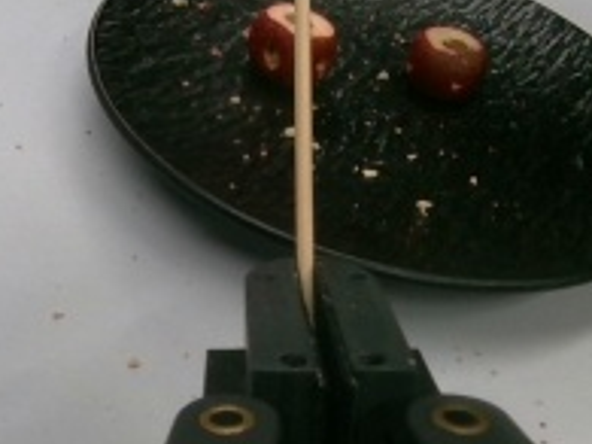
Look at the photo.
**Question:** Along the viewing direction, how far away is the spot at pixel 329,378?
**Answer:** 8.3 centimeters

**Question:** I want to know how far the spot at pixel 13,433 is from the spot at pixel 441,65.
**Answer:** 19.0 centimeters

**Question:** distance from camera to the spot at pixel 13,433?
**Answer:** 13.6 centimeters

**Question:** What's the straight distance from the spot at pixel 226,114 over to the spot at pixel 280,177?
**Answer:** 3.5 centimeters

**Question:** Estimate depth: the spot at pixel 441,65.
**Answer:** 25.0 centimeters

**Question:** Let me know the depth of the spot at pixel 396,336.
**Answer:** 8.2 centimeters

